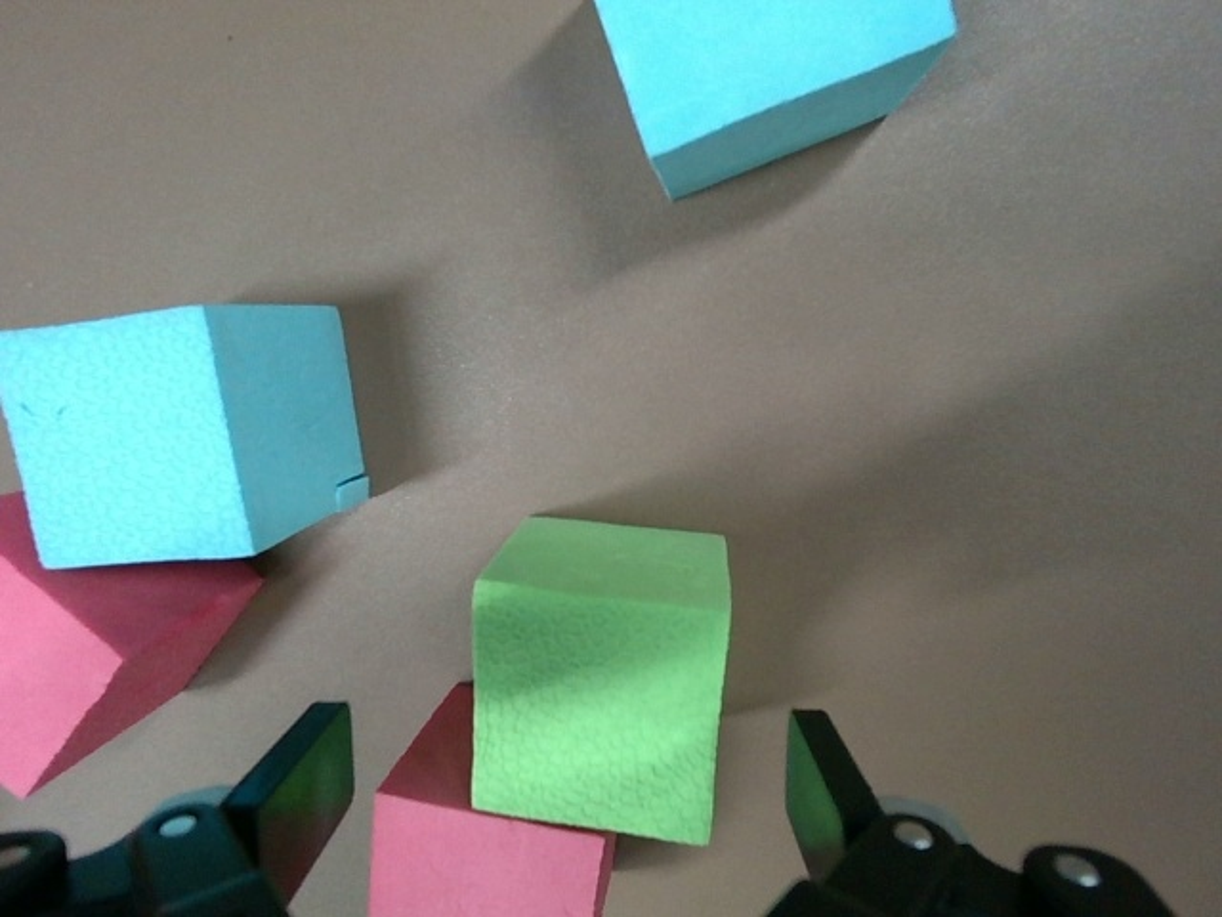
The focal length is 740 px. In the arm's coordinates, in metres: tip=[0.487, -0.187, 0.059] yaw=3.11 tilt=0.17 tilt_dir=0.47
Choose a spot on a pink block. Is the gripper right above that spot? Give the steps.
Pink block: at (104, 640)
Going straight down, the gripper lands at: (578, 725)
Gap right in the image ≈ -0.124 m
Gap up in the image ≈ 0.015 m
Image right, in the arm's axes = (cos(yaw), sin(yaw)) = (cos(3.11), sin(3.11)) = (-1.000, 0.032)
Image up, in the arm's axes = (-sin(yaw), cos(yaw)) = (-0.032, -1.000)
Move = gap right × image right + gap up × image up = -0.124 × (-1.000, 0.032) + 0.015 × (-0.032, -1.000) = (0.124, -0.019) m
Target = tip + move = (0.487, -0.187) + (0.124, -0.019) = (0.611, -0.206) m
Distance to move = √(0.124² + (-0.019)²) = 0.125 m
Lined up (within 0.02 m)? 0.125 ≥ 0.02, so no
